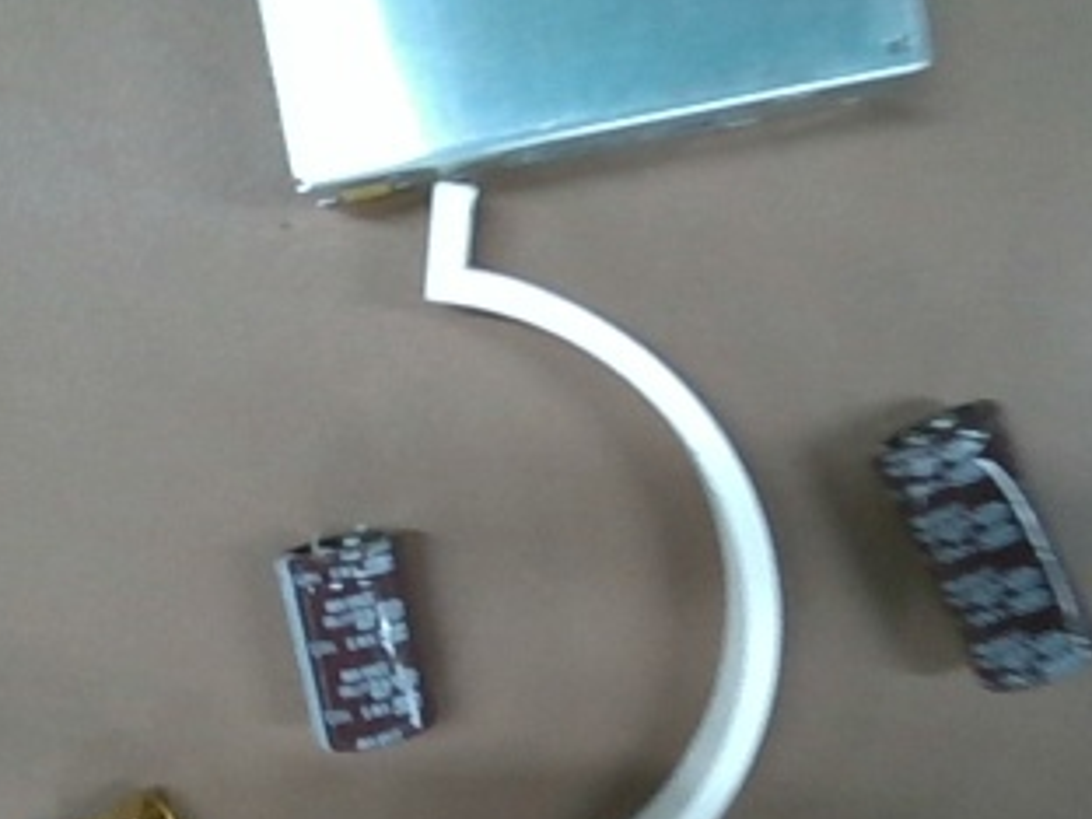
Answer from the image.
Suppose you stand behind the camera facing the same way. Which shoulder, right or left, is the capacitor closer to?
left
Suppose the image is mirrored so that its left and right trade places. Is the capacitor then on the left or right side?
right
